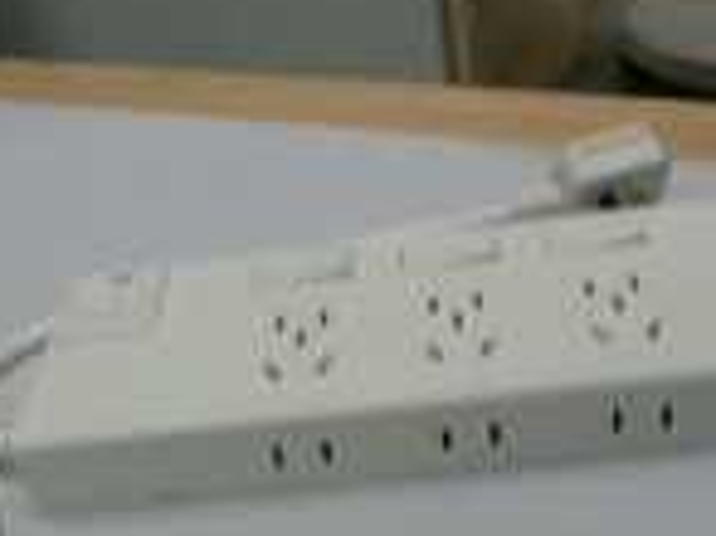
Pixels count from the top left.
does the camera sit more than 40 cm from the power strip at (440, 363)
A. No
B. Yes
A

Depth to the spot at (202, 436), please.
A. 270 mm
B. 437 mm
A

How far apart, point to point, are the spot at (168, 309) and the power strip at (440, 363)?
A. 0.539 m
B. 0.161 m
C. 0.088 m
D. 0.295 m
C

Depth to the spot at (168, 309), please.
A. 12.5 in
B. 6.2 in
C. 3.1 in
A

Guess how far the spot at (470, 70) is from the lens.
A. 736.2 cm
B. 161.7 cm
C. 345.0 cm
B

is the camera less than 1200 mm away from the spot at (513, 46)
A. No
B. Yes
A

